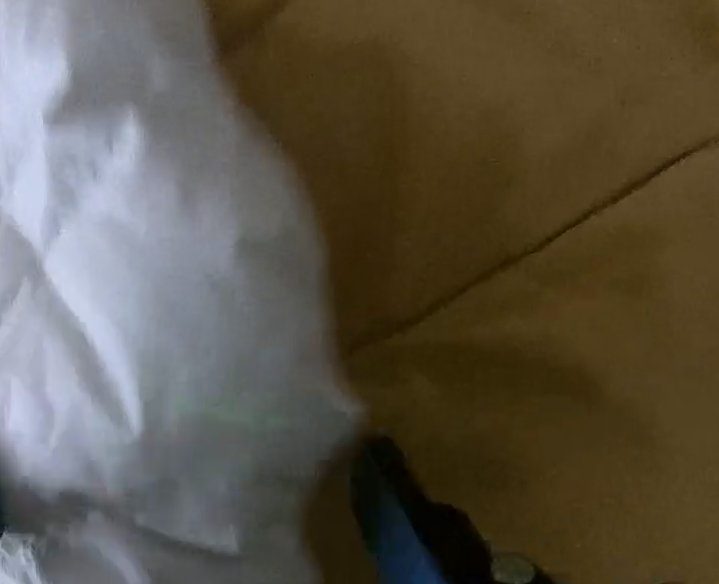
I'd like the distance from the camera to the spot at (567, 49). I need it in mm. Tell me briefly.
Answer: Looks like 195 millimetres.
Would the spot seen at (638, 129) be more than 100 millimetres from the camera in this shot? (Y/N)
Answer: Y
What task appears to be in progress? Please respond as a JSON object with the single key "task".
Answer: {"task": "handling a crumpled white sheet-like item"}
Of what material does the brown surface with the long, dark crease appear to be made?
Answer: Apparently fabric
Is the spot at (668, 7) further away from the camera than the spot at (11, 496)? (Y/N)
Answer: Y
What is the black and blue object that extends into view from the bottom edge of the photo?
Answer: It appears to be part of the gripper that carries the camera.
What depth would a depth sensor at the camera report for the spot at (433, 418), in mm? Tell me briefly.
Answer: The spot at (433, 418) sits about 164 millimetres away.
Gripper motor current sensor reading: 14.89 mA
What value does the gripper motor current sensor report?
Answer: The gripper motor current sensor reports 14.89 mA.
